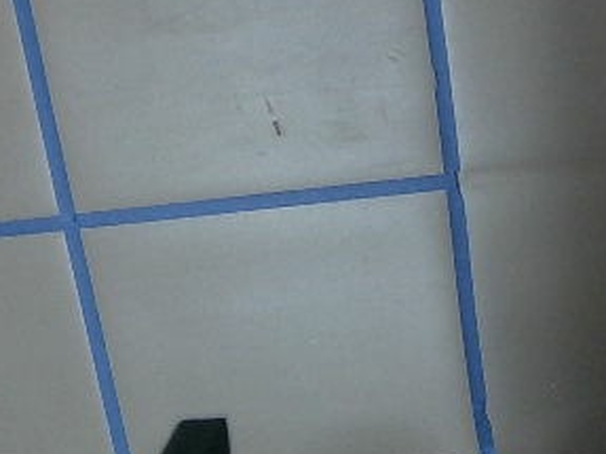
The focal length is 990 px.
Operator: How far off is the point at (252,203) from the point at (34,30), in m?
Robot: About 0.16 m
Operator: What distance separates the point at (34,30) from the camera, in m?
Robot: About 0.59 m
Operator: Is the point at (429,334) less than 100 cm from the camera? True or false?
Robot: True
